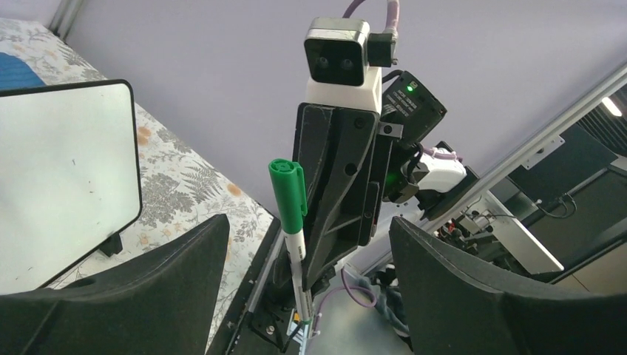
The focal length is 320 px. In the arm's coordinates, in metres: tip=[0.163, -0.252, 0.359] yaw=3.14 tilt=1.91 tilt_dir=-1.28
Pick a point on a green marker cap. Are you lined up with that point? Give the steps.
Green marker cap: pixel (286, 170)
Spot straight below the gripper: below the image
Error right in the image ≈ -0.025 m
Error up in the image ≈ 0.000 m
Image right, in the arm's axes = (cos(yaw), sin(yaw)) = (cos(3.14), sin(3.14)) = (-1.000, 0.002)
Image up, in the arm's axes = (-sin(yaw), cos(yaw)) = (-0.002, -1.000)
Move = error right × image right + error up × image up = -0.025 × (-1.000, 0.002) + 0.000 × (-0.002, -1.000) = (0.025, 0.000) m
Goal = tip + move = (0.163, -0.252) + (0.025, 0.000) = (0.188, -0.252) m
Length of the move = √(0.025² + 0.000²) = 0.025 m
Lined up (within 0.02 m)? 0.025 ≥ 0.02, so no
